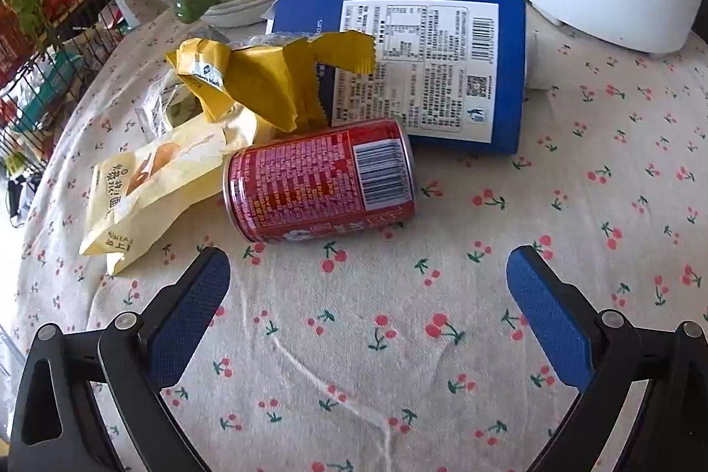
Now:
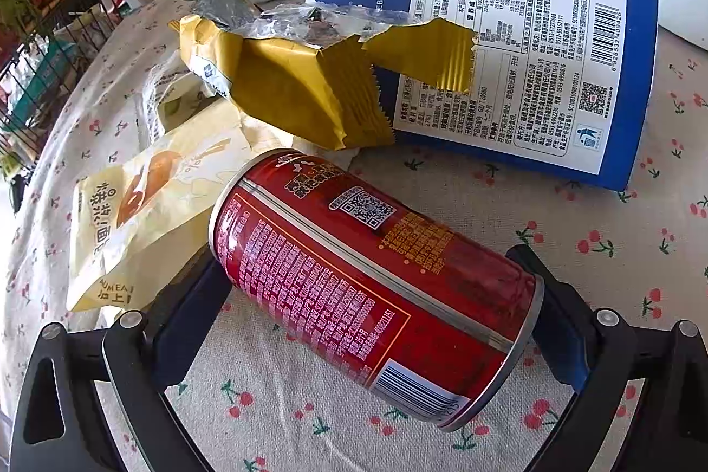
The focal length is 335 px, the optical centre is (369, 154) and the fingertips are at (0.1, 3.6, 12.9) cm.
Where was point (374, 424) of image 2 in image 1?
[309, 325]
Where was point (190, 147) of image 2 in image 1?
[187, 140]
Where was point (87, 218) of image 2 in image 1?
[103, 189]
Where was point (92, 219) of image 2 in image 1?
[107, 190]
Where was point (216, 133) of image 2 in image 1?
[206, 130]
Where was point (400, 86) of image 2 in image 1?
[335, 92]
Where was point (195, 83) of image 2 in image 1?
[191, 91]
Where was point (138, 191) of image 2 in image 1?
[145, 171]
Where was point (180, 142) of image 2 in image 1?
[180, 136]
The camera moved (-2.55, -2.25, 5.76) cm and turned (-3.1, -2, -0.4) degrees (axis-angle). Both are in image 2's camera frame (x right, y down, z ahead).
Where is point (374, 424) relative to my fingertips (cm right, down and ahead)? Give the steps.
In image 1: (309, 325)
Lens distortion: too large to triangulate
Estimated depth ≈ 9.0 cm
Right of the camera ≈ 0.2 cm
Down from the camera ≈ 9.6 cm
Offset = (right, down, depth) - fingertips = (0.2, 9.6, 9.0) - (0.1, 3.6, 12.9) = (0.1, 6.0, -3.9) cm
Is that point where the fingertips would close? no
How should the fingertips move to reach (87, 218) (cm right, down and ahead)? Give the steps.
In image 1: (103, 189)
Lens distortion: too large to triangulate
Estimated depth ≈ 13.5 cm
Right of the camera ≈ -15.8 cm
Down from the camera ≈ 3.6 cm
Offset = (right, down, depth) - fingertips = (-15.8, 3.6, 13.5) - (0.1, 3.6, 12.9) = (-15.9, 0.0, 0.6) cm
Is that point where the fingertips would close? no
